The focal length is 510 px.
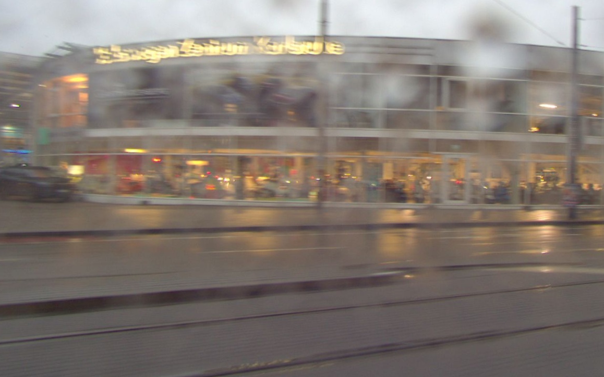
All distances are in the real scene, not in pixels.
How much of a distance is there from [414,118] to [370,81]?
2494 mm

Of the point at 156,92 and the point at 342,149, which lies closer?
the point at 342,149

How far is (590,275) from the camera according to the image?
7077mm

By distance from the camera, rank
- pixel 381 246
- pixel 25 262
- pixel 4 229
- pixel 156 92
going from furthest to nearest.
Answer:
pixel 156 92 > pixel 381 246 > pixel 4 229 > pixel 25 262

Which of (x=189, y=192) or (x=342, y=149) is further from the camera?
(x=189, y=192)

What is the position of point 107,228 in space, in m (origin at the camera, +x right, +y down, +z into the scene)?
(-5.29, 1.06, 14.64)

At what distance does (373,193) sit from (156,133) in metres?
10.7

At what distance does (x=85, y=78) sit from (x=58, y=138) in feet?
12.2

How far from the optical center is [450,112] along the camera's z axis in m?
22.0

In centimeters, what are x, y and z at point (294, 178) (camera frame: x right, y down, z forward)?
(-36, -50, 2702)

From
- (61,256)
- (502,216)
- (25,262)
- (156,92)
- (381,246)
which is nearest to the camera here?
(25,262)

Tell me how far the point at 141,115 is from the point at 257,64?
604 centimetres

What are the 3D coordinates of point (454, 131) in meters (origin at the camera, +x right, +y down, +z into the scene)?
(6.67, -2.41, 21.93)

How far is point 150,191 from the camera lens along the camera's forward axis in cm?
2549

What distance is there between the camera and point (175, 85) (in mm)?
23472

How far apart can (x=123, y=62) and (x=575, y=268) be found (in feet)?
73.5

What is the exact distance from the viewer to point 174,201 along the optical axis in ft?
76.6

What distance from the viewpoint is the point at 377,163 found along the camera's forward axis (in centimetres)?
2202

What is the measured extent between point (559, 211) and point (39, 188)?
894 inches

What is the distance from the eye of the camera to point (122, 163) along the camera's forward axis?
1325 inches

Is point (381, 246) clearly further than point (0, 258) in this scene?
Yes

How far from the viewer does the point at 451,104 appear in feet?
71.8

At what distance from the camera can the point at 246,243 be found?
11209mm
